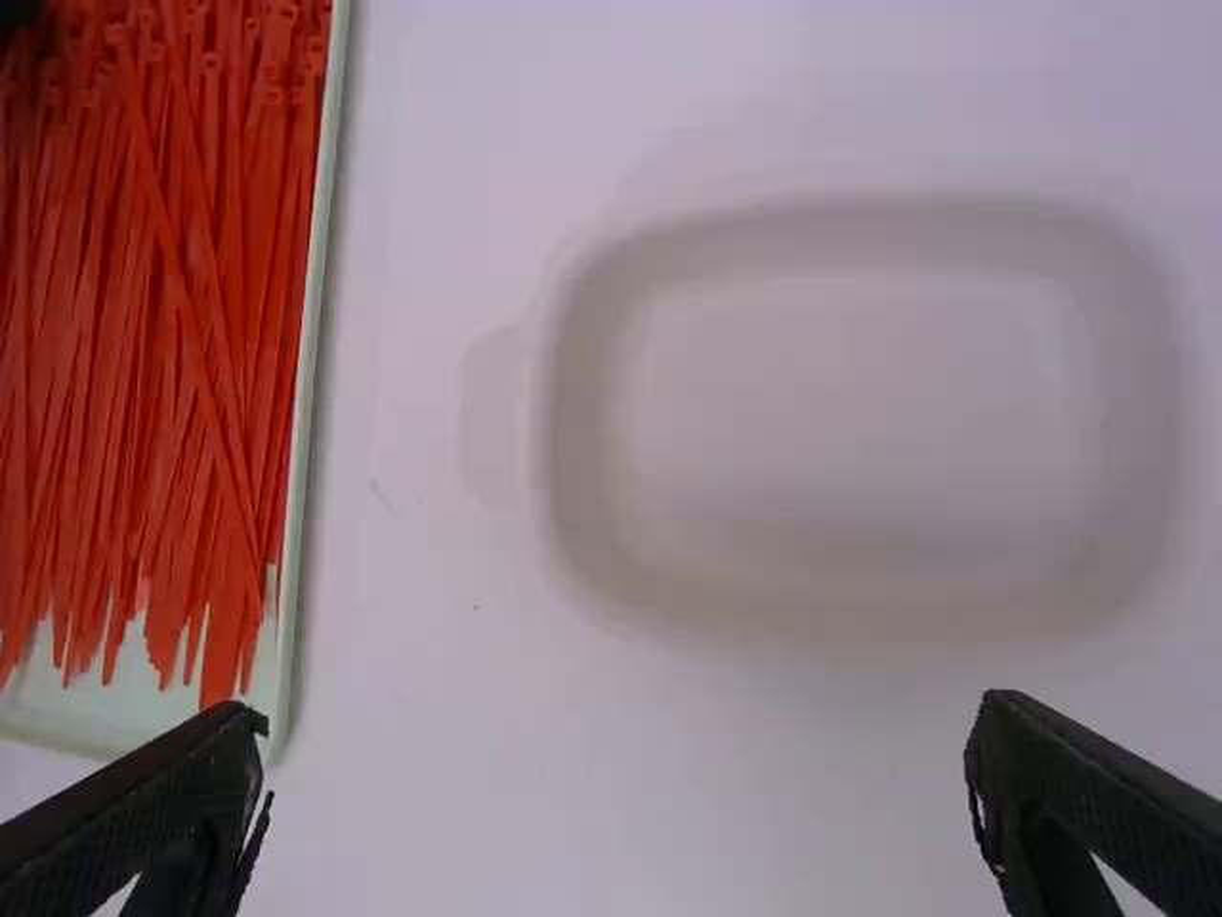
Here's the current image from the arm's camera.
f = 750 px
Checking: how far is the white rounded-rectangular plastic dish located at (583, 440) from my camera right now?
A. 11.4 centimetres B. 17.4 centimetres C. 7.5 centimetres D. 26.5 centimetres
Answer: D.
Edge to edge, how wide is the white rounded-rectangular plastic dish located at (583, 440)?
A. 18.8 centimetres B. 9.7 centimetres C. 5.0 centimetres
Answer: A.
